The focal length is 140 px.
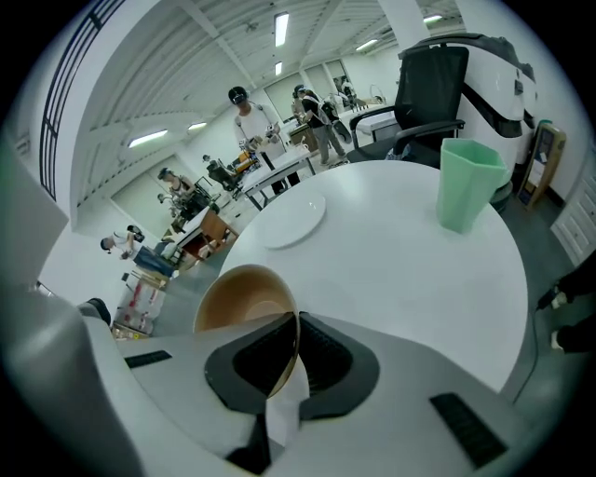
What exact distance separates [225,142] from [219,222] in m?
4.630

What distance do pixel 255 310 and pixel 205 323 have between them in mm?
60

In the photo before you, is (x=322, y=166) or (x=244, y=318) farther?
(x=322, y=166)

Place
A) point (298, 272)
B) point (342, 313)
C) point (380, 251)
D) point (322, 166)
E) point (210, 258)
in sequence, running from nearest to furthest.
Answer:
point (342, 313), point (380, 251), point (298, 272), point (210, 258), point (322, 166)

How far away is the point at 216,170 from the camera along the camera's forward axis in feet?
9.474

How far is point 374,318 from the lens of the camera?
0.393 ft

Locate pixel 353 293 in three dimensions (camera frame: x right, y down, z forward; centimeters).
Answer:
(6.0, 5.5, 14.4)

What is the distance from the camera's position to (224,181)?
3.168m

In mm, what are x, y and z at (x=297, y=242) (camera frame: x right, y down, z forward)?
(-2, -1, 230)

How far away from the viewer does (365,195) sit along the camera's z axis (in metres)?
0.227

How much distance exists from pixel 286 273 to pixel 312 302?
0.202 feet

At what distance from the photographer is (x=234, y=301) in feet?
0.461

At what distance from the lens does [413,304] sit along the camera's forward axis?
0.108 metres

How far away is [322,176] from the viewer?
33.7 cm

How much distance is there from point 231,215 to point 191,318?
2.381m

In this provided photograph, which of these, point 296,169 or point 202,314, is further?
point 296,169

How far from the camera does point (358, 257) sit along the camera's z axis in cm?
16.7

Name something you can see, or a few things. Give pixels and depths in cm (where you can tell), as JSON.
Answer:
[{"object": "cup", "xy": [467, 183]}, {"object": "plate", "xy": [291, 222], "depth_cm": 26.7}, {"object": "bowl", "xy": [244, 294], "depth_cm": 14.2}]
